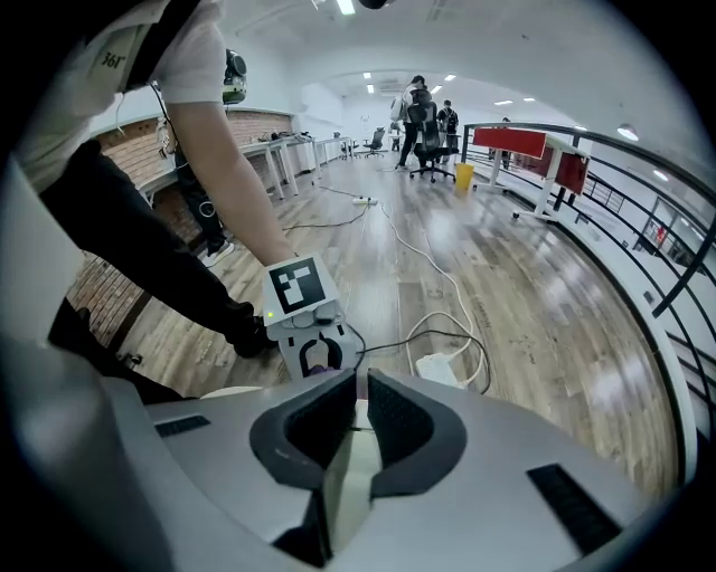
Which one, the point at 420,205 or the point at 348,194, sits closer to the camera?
the point at 420,205

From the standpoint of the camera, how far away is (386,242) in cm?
95.3

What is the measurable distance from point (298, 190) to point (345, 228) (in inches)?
69.61

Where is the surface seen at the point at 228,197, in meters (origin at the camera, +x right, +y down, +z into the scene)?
(-0.215, -0.148, 0.212)

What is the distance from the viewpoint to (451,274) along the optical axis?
725 mm

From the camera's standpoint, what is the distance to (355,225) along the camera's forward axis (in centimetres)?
116.1

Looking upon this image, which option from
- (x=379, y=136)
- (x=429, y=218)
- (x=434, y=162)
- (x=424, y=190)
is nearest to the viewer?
(x=429, y=218)

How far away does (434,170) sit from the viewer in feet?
6.609

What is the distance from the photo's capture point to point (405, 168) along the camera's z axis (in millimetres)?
2808

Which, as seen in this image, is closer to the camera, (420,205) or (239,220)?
(239,220)

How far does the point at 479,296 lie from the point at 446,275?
6.74 inches

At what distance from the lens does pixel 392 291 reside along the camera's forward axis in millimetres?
691

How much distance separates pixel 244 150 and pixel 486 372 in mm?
2494

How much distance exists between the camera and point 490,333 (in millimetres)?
502

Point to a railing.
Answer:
[627,212]

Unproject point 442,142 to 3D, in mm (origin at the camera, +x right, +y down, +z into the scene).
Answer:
(1015, -1836, 1608)

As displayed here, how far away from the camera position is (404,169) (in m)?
2.700

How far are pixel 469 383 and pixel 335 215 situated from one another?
1397 mm

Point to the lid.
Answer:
(347, 479)
